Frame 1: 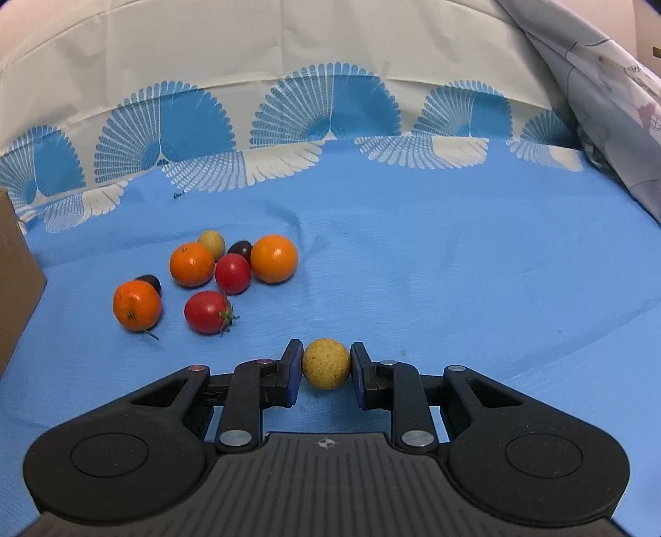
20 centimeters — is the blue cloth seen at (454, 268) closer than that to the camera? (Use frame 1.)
nope
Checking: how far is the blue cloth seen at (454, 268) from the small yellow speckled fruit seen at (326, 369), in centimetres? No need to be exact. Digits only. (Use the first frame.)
16
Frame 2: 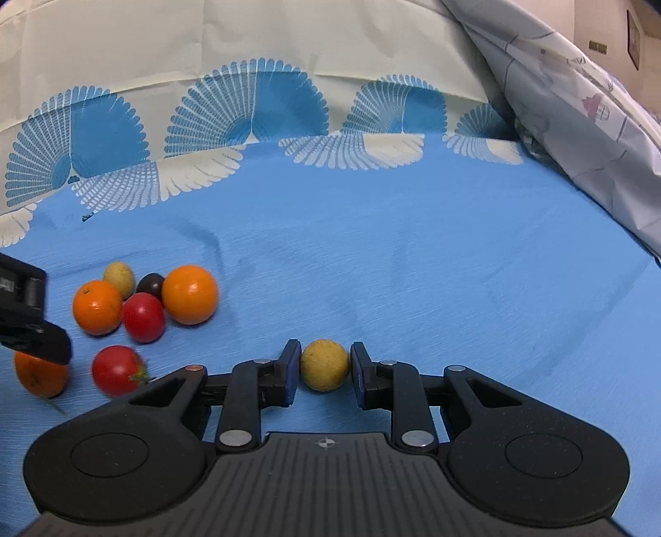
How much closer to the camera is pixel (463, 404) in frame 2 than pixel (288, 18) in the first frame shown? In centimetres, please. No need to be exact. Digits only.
32
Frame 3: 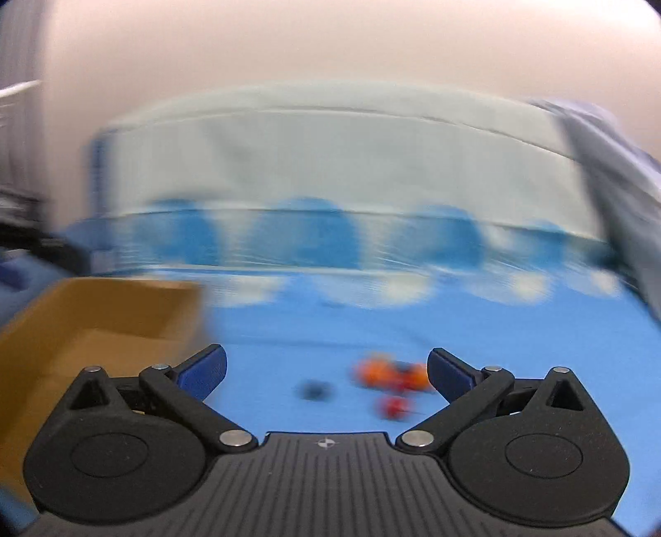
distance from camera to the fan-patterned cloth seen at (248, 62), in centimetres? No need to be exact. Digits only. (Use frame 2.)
38
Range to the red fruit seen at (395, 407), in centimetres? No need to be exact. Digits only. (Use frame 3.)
33
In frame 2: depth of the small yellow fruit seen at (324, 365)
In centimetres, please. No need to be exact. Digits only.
13
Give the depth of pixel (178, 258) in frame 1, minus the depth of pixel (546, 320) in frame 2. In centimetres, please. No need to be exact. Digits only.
4
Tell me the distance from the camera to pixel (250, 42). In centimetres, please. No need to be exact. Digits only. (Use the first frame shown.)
40
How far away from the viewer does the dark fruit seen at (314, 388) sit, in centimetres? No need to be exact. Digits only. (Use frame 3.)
39
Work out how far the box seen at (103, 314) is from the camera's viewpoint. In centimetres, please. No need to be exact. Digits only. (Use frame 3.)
41
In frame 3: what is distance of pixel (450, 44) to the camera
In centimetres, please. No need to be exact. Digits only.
62
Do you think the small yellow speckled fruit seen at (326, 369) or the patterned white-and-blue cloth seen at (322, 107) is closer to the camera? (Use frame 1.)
small yellow speckled fruit
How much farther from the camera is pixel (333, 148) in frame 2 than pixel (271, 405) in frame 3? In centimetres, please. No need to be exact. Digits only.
7
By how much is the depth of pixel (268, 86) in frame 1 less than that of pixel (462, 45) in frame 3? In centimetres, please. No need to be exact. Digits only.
17
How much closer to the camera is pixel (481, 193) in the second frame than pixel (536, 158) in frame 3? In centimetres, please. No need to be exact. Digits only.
24
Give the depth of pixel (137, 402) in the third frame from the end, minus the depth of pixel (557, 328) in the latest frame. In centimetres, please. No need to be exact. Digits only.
-39
